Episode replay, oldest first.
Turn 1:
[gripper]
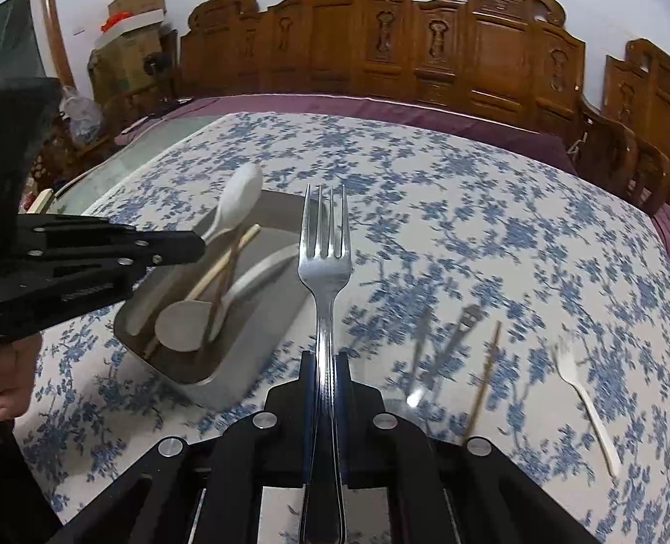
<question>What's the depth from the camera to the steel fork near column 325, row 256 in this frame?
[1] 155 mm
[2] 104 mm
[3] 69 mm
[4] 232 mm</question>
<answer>[1] 155 mm</answer>
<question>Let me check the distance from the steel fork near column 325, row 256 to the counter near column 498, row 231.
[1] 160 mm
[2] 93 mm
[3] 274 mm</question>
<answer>[3] 274 mm</answer>
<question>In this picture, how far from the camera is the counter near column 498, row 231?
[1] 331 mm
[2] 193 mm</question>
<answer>[1] 331 mm</answer>
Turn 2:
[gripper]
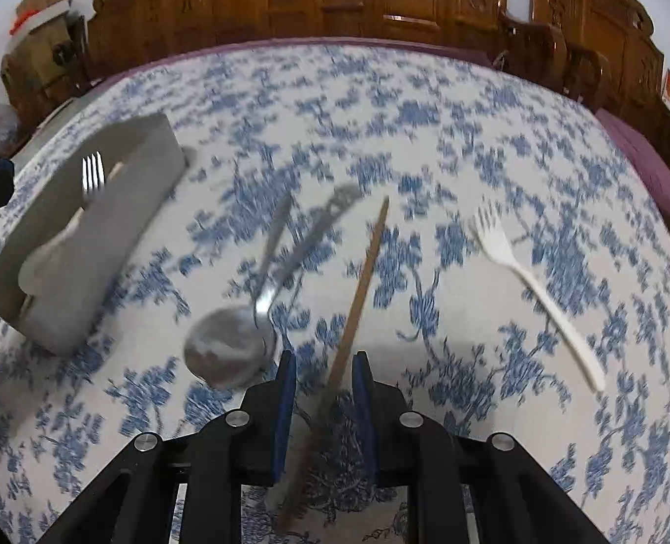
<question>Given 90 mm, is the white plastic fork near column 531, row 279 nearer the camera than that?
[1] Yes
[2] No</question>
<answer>[2] No</answer>
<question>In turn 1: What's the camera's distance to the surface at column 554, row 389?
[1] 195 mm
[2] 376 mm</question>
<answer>[1] 195 mm</answer>
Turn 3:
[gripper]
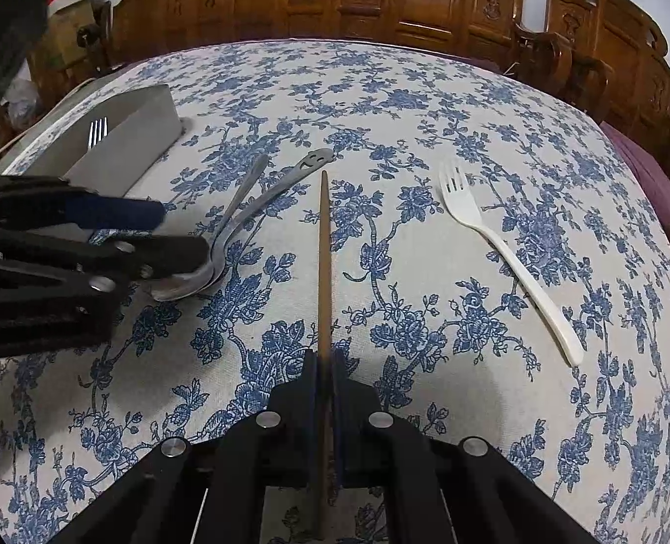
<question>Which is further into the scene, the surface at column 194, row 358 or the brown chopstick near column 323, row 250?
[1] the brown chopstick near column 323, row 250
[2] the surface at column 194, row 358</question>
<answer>[1] the brown chopstick near column 323, row 250</answer>
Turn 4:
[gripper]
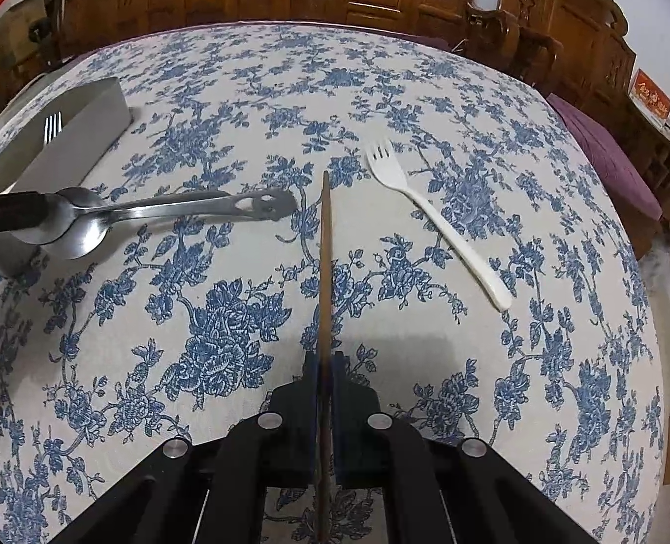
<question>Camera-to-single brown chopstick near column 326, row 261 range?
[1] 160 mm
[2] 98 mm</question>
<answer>[1] 160 mm</answer>
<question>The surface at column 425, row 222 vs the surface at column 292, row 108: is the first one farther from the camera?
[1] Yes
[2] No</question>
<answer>[2] No</answer>
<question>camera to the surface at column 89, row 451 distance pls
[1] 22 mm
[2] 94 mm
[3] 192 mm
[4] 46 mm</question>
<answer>[2] 94 mm</answer>
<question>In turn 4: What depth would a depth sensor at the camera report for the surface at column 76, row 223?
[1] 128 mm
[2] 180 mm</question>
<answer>[1] 128 mm</answer>
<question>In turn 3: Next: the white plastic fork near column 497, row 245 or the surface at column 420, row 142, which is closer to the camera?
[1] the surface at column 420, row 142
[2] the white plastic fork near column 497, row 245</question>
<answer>[2] the white plastic fork near column 497, row 245</answer>
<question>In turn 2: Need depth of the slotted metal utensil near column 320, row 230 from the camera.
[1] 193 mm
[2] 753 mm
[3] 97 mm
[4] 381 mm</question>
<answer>[1] 193 mm</answer>
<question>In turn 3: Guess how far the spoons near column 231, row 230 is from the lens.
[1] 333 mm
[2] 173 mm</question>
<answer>[2] 173 mm</answer>
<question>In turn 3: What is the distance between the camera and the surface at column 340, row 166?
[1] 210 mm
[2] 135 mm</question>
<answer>[1] 210 mm</answer>
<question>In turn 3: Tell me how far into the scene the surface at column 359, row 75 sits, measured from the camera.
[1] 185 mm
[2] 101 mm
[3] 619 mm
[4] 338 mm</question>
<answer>[4] 338 mm</answer>
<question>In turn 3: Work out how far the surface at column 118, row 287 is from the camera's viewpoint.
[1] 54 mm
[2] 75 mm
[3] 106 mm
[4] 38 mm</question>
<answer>[2] 75 mm</answer>
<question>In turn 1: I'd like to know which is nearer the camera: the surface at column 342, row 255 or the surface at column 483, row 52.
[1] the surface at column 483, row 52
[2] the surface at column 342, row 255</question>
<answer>[2] the surface at column 342, row 255</answer>
